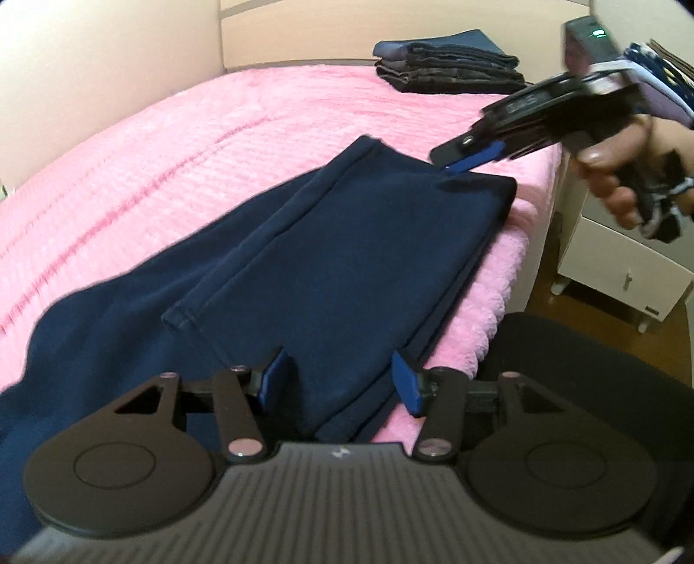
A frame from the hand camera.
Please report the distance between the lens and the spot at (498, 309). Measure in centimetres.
19.4 cm, roughly.

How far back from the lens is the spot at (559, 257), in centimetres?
Its depth is about 71.0 cm.

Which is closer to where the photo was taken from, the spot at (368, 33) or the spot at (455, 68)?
That would be the spot at (455, 68).

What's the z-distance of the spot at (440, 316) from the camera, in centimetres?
It's roughly 17.7 cm from the lens.

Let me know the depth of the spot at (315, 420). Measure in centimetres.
Somewhere near 13.1 cm.

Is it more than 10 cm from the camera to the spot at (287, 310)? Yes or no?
Yes.

